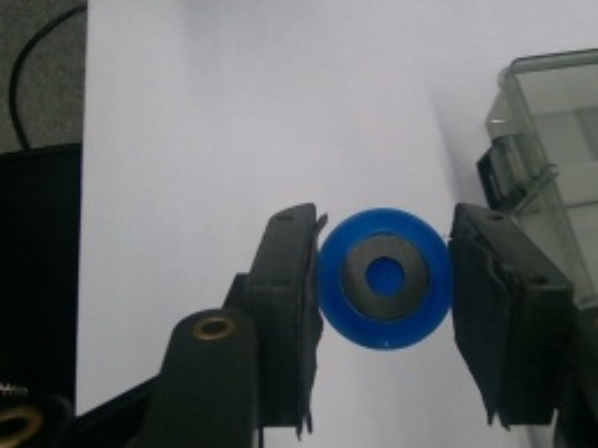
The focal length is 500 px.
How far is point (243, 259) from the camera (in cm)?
20.6
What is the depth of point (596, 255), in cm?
21.1
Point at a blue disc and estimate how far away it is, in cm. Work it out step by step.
Pixel: (379, 333)
Endpoints: (385, 208), (385, 347)
Size in the image = 347 - 208 = 139 px
True size ~ 2.4 cm
Depth = focal length * true size / size in the image = 500 * 2.4 / 139 = 8.6 cm
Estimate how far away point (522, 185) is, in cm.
19.0
